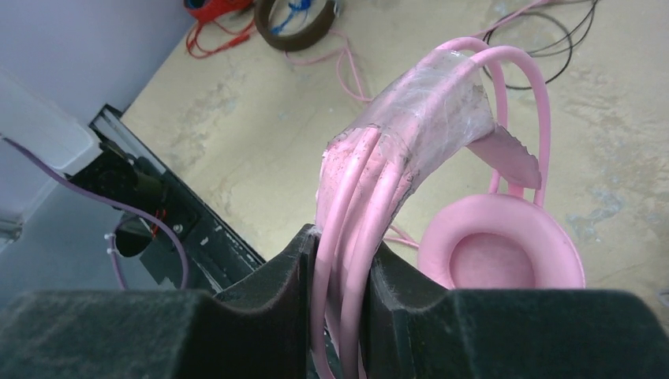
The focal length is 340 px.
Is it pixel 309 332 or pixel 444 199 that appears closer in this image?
pixel 309 332

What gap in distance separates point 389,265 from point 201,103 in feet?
1.990

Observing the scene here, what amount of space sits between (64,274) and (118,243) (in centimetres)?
13.3

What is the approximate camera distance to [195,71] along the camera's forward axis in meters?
0.644

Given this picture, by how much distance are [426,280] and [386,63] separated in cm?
46.2

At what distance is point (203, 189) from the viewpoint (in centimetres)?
54.6

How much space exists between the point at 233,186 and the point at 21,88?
260mm

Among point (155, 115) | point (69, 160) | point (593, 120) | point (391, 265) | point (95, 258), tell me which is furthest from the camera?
point (155, 115)

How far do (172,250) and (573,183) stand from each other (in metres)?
0.536

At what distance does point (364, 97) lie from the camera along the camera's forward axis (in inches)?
19.23

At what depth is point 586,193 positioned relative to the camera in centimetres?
35.4

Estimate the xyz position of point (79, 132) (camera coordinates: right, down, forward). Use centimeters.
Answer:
(-31.3, -7.5, 40.4)

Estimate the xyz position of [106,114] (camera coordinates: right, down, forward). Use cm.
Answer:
(-48.3, -16.7, 69.8)

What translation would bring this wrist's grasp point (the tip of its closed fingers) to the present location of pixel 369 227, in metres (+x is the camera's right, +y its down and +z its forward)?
(0.009, -0.006, -0.055)

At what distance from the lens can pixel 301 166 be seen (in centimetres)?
49.1

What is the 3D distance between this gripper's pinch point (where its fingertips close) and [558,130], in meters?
0.351

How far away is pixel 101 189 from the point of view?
44.5 cm

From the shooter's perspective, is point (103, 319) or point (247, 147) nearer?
point (103, 319)

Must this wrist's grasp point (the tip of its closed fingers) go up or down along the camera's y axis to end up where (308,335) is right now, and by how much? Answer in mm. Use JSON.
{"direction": "down", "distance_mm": 28}

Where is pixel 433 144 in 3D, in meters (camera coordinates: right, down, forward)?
(0.028, -0.015, 0.104)

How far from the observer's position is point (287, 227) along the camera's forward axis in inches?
18.54

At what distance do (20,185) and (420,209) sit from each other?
0.770 meters

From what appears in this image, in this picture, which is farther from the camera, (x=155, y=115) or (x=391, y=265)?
(x=155, y=115)

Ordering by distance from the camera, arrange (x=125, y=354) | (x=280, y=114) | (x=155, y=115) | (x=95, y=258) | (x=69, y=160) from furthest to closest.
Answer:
(x=155, y=115), (x=95, y=258), (x=280, y=114), (x=69, y=160), (x=125, y=354)

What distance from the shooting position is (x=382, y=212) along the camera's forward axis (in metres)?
0.094

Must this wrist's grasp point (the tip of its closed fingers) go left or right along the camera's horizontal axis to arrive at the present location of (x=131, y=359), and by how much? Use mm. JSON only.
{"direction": "left", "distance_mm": 17}

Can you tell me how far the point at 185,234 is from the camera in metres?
0.521
